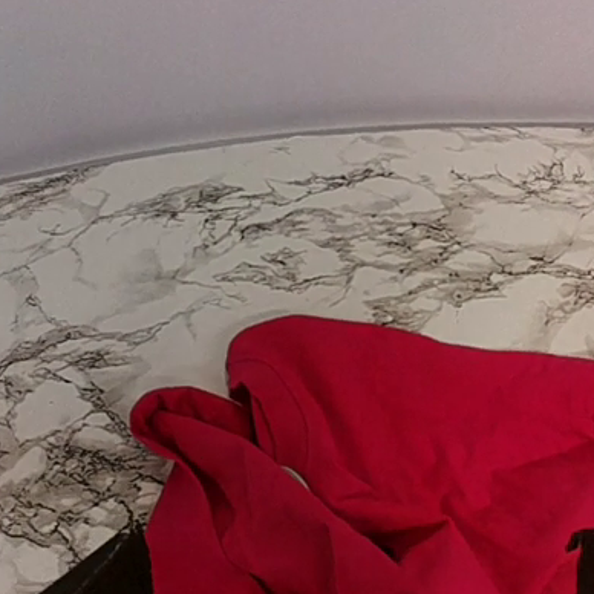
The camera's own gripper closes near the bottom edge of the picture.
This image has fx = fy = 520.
- In the direction the gripper is pointing, how far off is the garment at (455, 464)? Round it.
- Something like 0.18 meters.
- Would the gripper have to move left or right to meet the garment?
- Right.
